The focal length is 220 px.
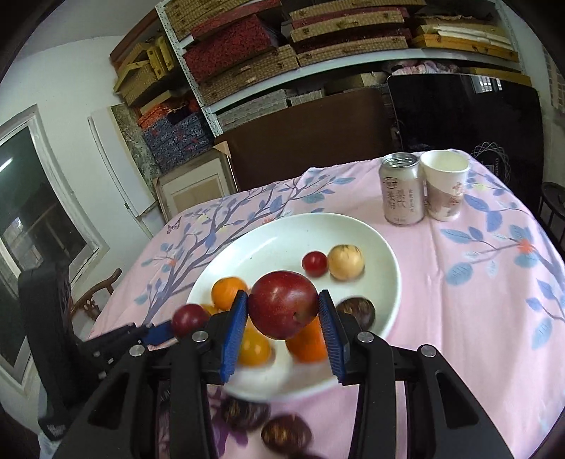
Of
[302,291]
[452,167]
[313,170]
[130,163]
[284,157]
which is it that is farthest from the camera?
[130,163]

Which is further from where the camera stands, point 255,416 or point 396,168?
point 396,168

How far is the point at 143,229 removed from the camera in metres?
1.279

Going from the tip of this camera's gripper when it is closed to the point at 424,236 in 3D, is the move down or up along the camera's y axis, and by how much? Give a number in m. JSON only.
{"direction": "up", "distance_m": 0.043}

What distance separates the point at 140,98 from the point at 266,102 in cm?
95.5

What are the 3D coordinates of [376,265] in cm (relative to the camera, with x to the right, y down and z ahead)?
(10.2, 2.7, 22.3)

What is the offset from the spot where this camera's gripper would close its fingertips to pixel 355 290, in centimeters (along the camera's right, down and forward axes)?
(7.7, 1.8, 9.7)

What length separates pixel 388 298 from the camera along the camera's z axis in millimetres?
180

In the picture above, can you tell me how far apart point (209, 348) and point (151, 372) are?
0.026 m

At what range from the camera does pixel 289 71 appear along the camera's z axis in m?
0.787

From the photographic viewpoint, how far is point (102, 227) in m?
0.994

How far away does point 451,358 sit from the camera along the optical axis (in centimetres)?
12.6

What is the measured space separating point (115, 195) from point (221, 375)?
4.936 feet

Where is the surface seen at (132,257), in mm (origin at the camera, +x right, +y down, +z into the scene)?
(-992, 106, 1175)

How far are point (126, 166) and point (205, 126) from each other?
2.032 feet

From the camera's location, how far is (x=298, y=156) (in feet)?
3.356

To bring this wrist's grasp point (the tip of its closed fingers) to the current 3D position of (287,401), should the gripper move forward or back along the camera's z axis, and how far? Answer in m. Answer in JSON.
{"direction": "forward", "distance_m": 0.031}

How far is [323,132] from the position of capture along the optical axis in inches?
36.38

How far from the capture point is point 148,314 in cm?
32.4

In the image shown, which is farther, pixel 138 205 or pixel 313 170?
pixel 138 205

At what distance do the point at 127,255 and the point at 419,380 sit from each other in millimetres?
1519

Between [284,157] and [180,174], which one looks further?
[180,174]

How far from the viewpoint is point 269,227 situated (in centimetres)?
33.7

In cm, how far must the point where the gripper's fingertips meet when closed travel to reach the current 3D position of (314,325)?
5.4

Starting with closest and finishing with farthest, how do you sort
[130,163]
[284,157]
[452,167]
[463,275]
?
[463,275] → [452,167] → [284,157] → [130,163]

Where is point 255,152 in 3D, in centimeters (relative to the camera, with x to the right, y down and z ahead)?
(-15.0, -46.0, 106.0)

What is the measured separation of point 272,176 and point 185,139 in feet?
2.161
